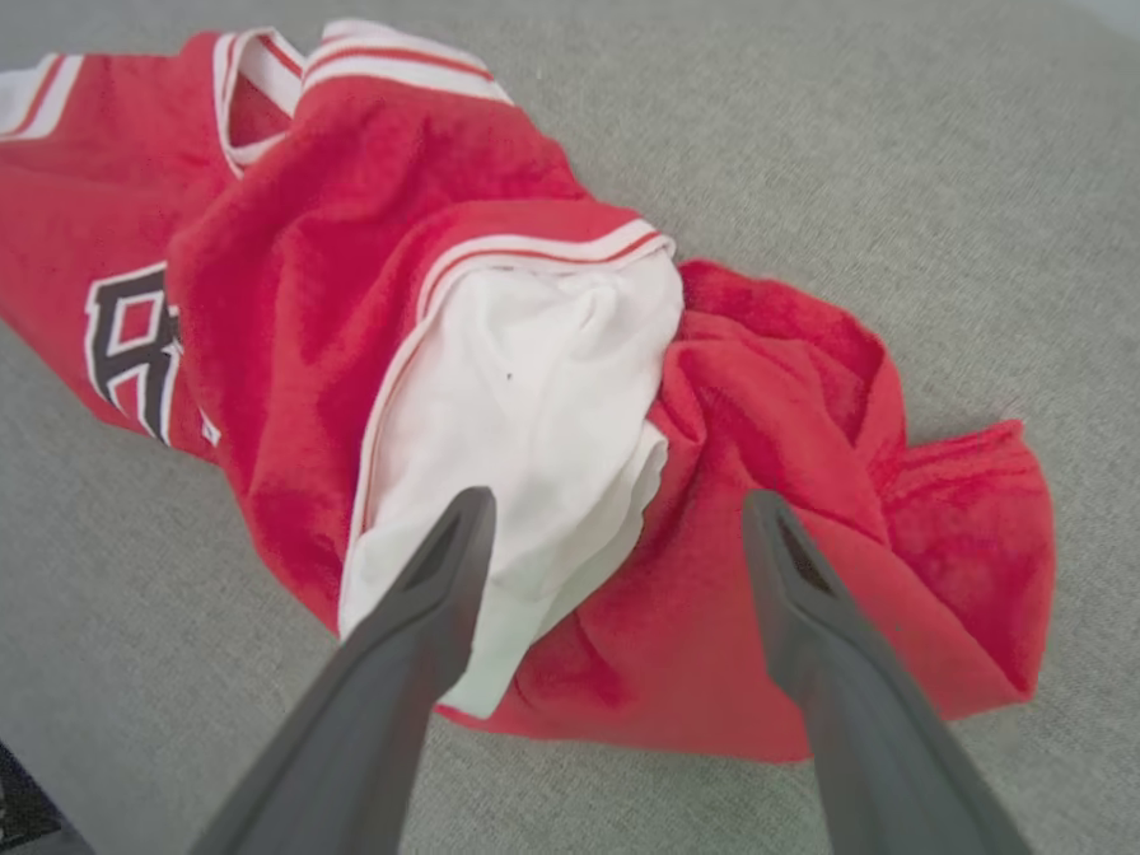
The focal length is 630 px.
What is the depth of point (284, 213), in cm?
15.0
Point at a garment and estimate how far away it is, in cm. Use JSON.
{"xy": [285, 239], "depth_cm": 15.1}
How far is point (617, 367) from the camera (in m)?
0.134
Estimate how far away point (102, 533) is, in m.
0.206
